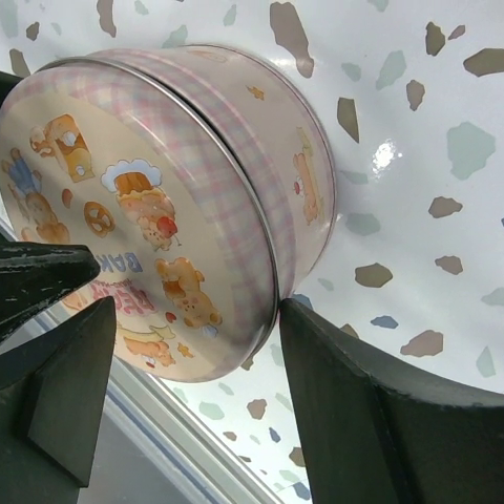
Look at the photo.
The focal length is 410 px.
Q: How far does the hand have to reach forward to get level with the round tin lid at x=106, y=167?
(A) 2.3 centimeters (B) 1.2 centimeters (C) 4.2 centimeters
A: A
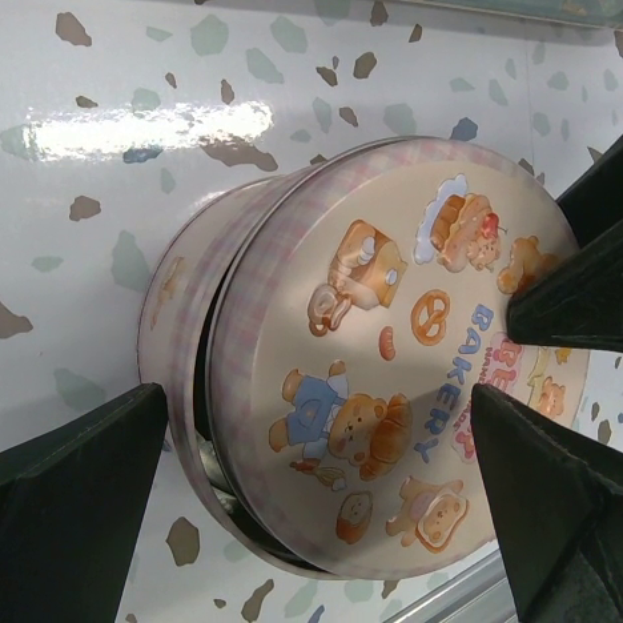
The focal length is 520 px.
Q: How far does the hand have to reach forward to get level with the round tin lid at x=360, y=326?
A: 0.6 centimeters
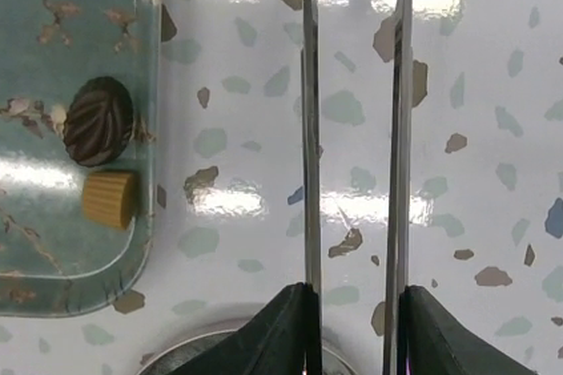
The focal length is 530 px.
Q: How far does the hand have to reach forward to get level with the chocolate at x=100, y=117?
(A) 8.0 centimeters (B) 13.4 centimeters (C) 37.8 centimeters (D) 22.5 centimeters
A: A
